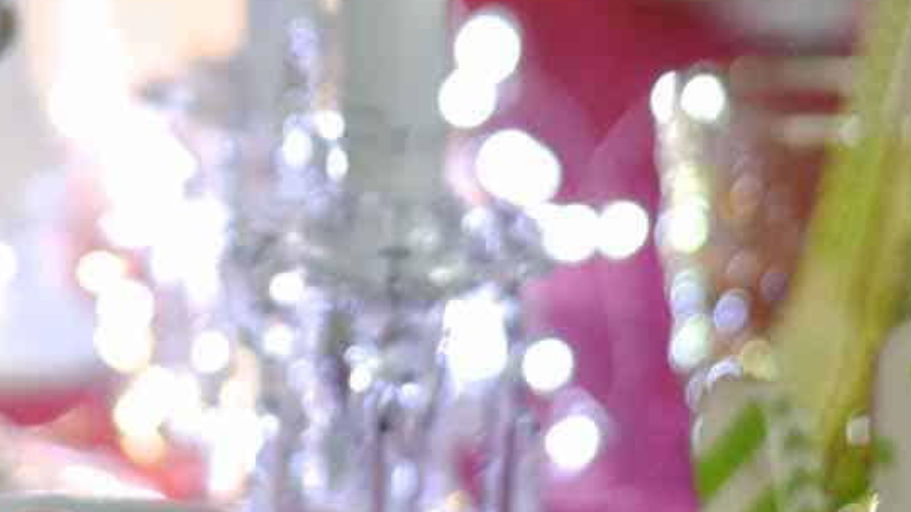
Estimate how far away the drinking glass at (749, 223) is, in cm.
163.0
